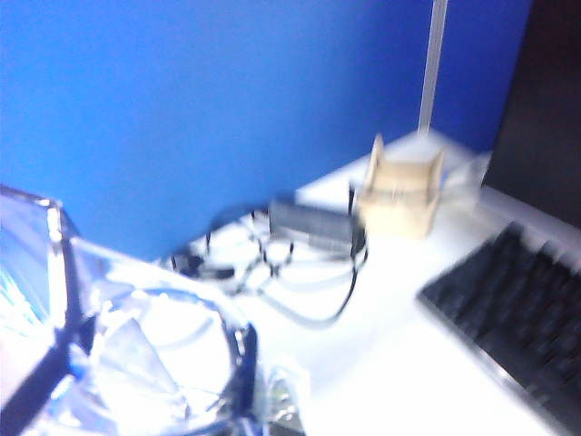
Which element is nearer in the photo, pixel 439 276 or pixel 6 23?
pixel 6 23

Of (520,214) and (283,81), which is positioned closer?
(520,214)

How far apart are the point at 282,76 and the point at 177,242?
236mm

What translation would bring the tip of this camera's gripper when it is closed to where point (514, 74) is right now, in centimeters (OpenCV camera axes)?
(15.1, -13.0, 17.5)

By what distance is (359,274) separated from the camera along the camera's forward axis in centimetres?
46.8

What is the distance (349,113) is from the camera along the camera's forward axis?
0.556 meters

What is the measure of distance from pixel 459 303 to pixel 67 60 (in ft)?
1.330

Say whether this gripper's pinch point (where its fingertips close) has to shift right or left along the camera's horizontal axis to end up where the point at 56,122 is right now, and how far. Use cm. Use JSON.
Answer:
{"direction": "left", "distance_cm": 19.8}

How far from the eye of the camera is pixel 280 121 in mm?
498

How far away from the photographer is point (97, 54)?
34.8cm

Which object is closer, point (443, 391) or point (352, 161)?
point (443, 391)

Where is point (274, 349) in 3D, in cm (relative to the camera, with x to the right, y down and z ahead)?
(-2.1, 13.2, 41.2)

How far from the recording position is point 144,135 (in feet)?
1.350

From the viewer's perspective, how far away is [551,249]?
415 millimetres

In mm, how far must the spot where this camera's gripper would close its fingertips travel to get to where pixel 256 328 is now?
345

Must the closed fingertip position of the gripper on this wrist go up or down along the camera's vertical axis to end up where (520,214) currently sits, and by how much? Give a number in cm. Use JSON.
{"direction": "up", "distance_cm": 3.9}

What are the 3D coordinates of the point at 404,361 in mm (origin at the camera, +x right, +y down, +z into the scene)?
(102, 136, 390)

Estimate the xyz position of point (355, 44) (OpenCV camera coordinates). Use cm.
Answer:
(7.1, -20.6, 49.7)

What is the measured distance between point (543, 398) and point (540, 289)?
100 mm

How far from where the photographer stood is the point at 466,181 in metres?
0.512

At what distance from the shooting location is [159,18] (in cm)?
35.9

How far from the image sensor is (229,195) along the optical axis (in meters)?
0.519

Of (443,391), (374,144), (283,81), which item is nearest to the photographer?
(443,391)

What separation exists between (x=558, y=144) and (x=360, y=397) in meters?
0.257

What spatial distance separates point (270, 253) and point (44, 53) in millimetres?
298

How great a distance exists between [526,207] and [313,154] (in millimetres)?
302

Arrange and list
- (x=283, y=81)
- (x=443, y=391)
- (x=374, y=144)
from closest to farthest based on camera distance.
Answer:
1. (x=443, y=391)
2. (x=283, y=81)
3. (x=374, y=144)
